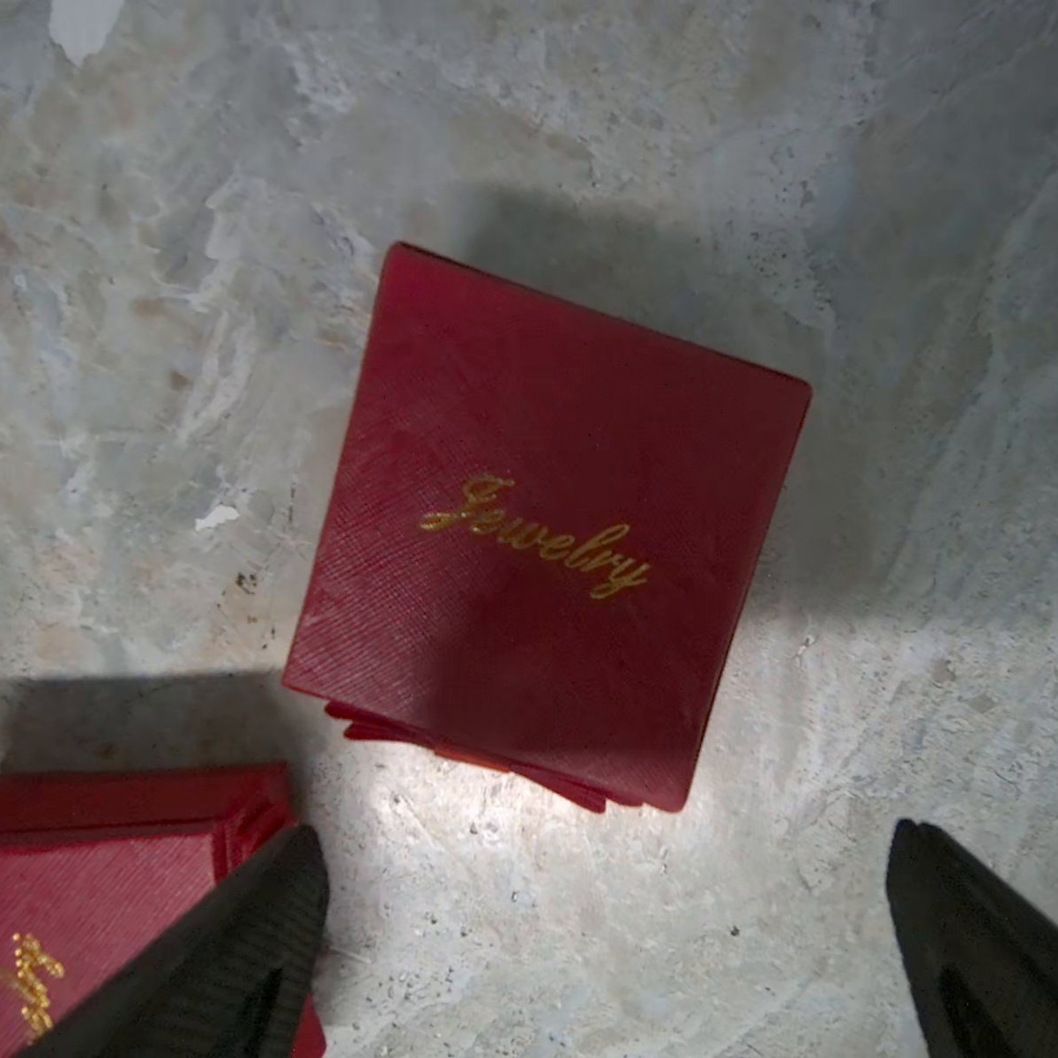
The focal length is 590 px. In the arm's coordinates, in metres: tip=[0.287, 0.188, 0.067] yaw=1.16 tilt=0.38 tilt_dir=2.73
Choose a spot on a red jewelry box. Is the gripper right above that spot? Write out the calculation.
Red jewelry box: pixel (565, 460)
Where the gripper would land: (598, 786)
Gap right in the picture ≈ -0.007 m
Gap up in the picture ≈ 0.060 m
Picture right, in the arm's axes = (cos(yaw), sin(yaw)) = (cos(1.16), sin(1.16)) = (0.399, 0.917)
Picture up, in the arm's axes = (-sin(yaw), cos(yaw)) = (-0.917, 0.399)
Move = gap right × picture right + gap up × picture up = -0.007 × (0.399, 0.917) + 0.060 × (-0.917, 0.399) = (-0.058, 0.018) m
New position = tip + move = (0.287, 0.188) + (-0.058, 0.018) = (0.229, 0.206) m
Distance to move = √((-0.058)² + 0.018²) = 0.061 m
Lined up (within 0.02 m)? 0.061 ≥ 0.02, so no
